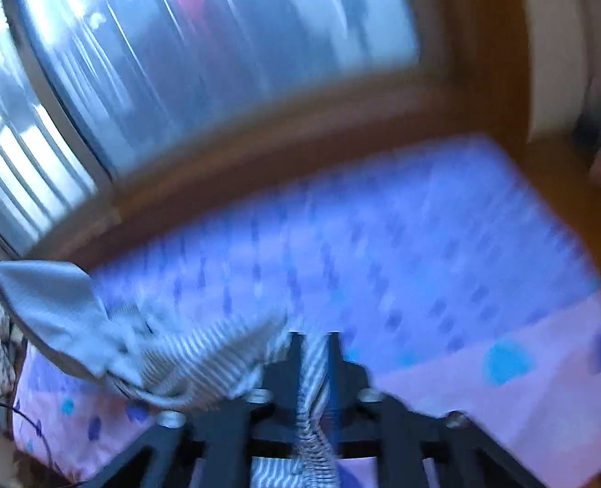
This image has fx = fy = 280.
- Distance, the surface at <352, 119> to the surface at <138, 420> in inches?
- 18.9 in.
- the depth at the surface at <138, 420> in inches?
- 9.2 in.
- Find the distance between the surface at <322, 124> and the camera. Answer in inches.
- 15.6 in.
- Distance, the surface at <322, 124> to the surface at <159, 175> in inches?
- 12.8 in.
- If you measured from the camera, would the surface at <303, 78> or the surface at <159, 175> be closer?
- The surface at <303, 78>.
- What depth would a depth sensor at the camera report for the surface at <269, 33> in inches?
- 14.2 in.
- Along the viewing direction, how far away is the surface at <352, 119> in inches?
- 14.9 in.
